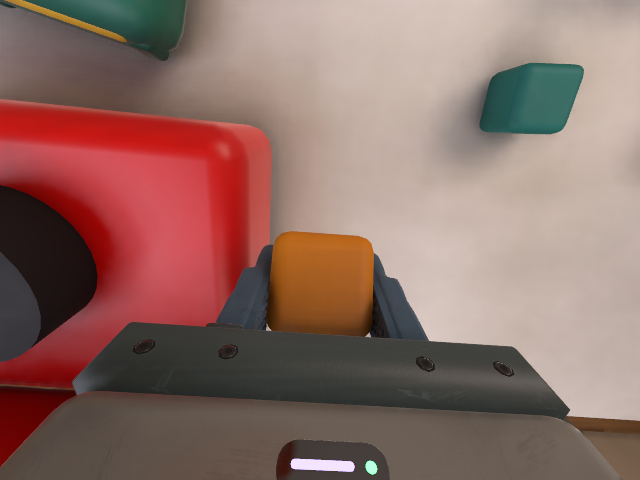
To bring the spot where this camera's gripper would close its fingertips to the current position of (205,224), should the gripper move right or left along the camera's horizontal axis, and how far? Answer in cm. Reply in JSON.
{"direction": "left", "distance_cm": 6.8}

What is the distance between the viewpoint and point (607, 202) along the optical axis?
0.905 feet

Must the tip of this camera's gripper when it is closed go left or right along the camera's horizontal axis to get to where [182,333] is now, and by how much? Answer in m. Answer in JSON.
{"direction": "left", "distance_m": 0.037}

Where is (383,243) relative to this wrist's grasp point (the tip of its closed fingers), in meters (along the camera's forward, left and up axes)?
(0.130, -0.071, 0.010)

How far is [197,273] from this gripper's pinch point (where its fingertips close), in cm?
7.9

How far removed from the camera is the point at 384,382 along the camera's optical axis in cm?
6.2

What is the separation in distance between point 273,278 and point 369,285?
0.140 ft

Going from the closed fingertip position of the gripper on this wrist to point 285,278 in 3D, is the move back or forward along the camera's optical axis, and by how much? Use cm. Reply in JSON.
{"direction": "back", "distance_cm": 4.9}

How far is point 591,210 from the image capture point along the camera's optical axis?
279 mm

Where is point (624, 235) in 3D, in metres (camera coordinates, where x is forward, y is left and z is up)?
(0.290, -0.335, 0.005)

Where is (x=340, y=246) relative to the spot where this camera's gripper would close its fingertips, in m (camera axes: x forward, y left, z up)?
(-0.045, -0.009, 0.011)

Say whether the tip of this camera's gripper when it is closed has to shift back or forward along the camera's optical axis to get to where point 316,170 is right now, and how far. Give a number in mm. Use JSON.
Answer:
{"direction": "forward", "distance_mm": 99}

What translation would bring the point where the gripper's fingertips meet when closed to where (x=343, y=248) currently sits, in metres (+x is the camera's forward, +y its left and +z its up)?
(-0.045, -0.011, 0.010)

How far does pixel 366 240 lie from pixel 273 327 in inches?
2.22

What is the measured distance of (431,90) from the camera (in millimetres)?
236

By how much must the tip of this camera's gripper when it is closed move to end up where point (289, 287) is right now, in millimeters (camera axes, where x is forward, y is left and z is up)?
(-50, 13, -6)

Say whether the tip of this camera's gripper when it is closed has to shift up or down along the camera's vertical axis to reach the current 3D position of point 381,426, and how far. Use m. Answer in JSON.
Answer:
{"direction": "down", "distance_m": 0.023}

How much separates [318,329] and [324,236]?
0.133ft

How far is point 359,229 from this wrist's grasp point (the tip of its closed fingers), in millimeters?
133

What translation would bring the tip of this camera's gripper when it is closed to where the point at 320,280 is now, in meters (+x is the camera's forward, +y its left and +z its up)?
(-0.049, 0.000, -0.003)
